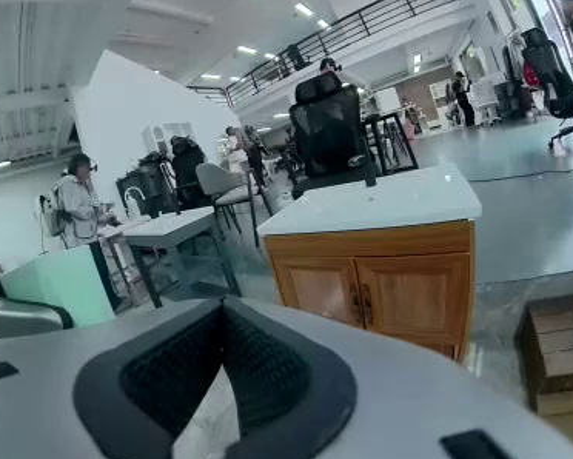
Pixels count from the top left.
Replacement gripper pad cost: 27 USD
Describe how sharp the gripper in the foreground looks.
Somewhat blurry.
Which is more close to camera, the point at (190, 22) or the point at (46, 65)?
The point at (46, 65)
depth of the white-topped wooden cabinet located at (379, 208)
Roughly is fine.
Approximately 0.6 meters
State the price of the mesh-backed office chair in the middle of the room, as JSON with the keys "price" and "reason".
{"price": null, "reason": "The price can't be told from the photo."}
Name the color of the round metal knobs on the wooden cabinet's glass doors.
The doors are wooden, not glass.
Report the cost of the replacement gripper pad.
The replacement gripper pad costs 27 USD.
How far off is the point at (43, 130) from whoever took this picture? Roughly is fine.
Approximately 2.5 meters
Depth difference? the point at (264, 102) vs. the point at (162, 120). Roughly is fine.
Approximately 2.7 meters
